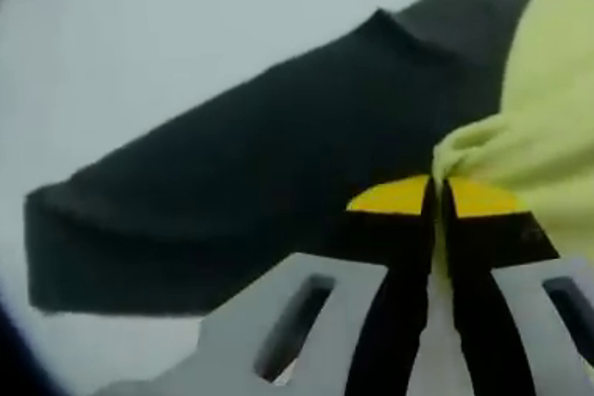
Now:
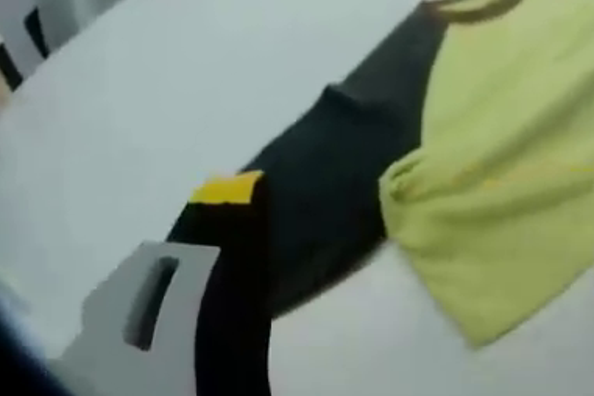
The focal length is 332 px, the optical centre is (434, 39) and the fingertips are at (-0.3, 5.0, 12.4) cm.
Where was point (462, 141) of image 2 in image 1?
[551, 116]
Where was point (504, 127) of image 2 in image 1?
out of view
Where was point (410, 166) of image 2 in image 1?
[484, 134]
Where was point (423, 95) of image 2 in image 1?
[506, 51]
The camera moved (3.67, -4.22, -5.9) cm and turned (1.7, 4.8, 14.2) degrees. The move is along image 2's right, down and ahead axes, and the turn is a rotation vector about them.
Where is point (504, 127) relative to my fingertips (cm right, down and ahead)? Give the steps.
Same point in image 1: out of view, so can't triangulate
Depth: about 22.3 cm
Right of the camera: about 4.9 cm
Down from the camera: about 6.2 cm
From the fingertips = (right, down, depth) - fingertips = (4.9, 6.2, 22.3) - (-0.3, 5.0, 12.4) = (5.2, 1.2, 9.9) cm
Between the fingers? no
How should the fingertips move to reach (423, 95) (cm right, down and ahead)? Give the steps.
Same point in image 1: (506, 51)
Lens distortion: small
Corrected for the turn = (506, 51) rotated by (-1.7, -4.8, -14.2) degrees = (480, 46)
Disparity in x = 480 - 423 = 57 px
Pixels from centre = 480 - 434 = 46 px
Depth = (focal length * move right - pixels from centre * move ahead) / disparity = (332 * 3.67 - 46 * (-5.9)) / 57 = (1218.44 - (-271.4)) / 57 = 1489.84 / 57 = 26.1 cm
Right of the camera = (x - centre x) * depth / focal length = (423 - 434) * 26.1 / 332 = -0.9 cm
Down from the camera = (y - centre y) * depth / focal length = (95 - 39) * 26.1 / 332 = 4.4 cm
From the fingertips = (right, down, depth) - fingertips = (-0.9, 4.4, 26.1) - (-0.3, 5.0, 12.4) = (-0.6, -0.6, 13.7) cm
Between the fingers? no
